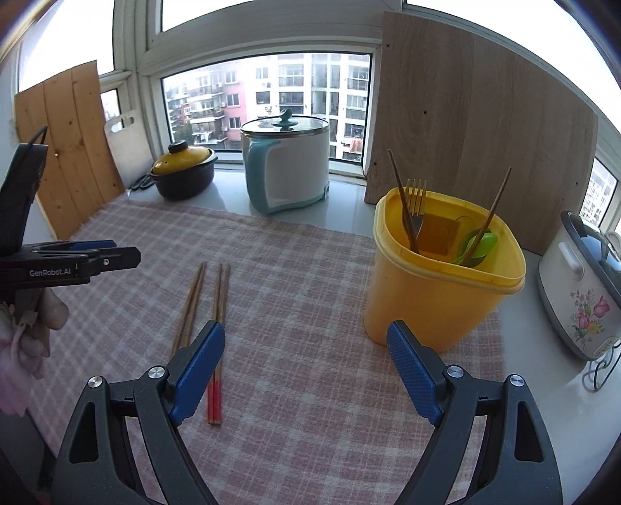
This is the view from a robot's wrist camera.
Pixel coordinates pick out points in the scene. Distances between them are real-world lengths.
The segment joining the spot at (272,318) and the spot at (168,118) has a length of 74.4 cm.
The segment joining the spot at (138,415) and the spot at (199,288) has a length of 27.0 cm.
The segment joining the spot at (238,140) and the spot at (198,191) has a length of 22.3 cm.
